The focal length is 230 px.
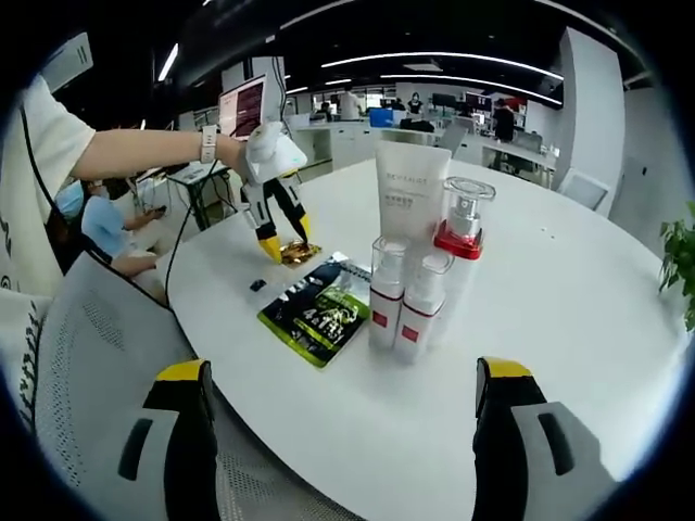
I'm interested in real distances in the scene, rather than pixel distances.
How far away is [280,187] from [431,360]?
317mm

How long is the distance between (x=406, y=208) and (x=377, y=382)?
15.7 cm

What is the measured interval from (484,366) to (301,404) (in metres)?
0.163

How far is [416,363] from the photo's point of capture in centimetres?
20.6

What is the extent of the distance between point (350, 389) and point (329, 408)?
27mm

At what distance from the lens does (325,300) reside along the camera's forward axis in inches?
11.10

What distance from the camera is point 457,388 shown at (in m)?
0.177

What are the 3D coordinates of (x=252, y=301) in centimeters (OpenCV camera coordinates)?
(-12.3, 5.3, 29.0)

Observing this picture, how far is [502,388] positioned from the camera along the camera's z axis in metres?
0.065

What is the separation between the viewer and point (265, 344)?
235mm

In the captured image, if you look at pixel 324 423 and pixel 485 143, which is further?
pixel 485 143

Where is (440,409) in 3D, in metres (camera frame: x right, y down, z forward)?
(0.086, 0.133, 0.162)

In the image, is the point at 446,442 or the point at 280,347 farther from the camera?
the point at 280,347

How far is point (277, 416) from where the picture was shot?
6.65 inches

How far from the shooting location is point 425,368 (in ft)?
0.657

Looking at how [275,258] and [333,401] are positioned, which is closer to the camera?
[333,401]

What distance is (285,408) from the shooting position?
0.176 metres

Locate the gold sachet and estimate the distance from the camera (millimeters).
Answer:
(295, 255), 367 millimeters
